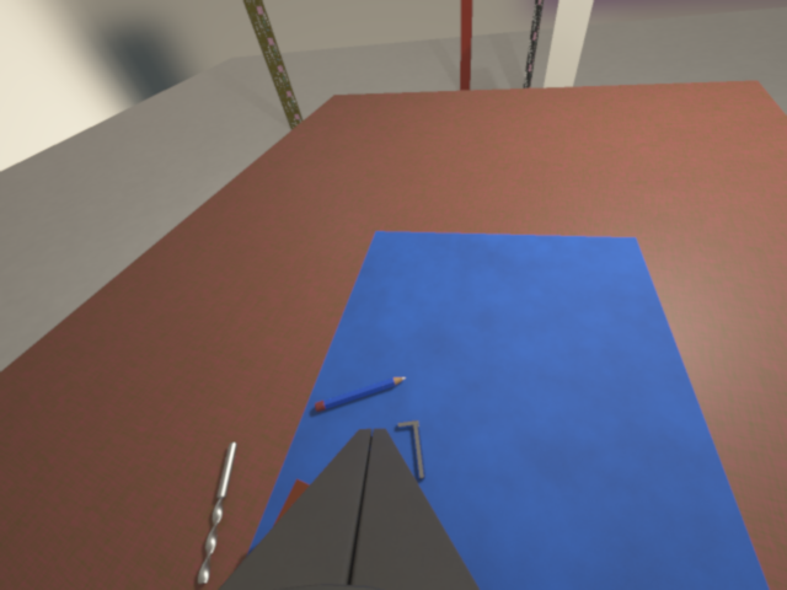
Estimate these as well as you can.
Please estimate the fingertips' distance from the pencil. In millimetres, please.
~146 millimetres
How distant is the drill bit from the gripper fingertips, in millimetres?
~192 millimetres
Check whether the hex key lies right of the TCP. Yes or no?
Yes
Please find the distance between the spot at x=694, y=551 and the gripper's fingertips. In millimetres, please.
~226 millimetres
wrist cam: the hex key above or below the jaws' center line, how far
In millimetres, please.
66 millimetres down
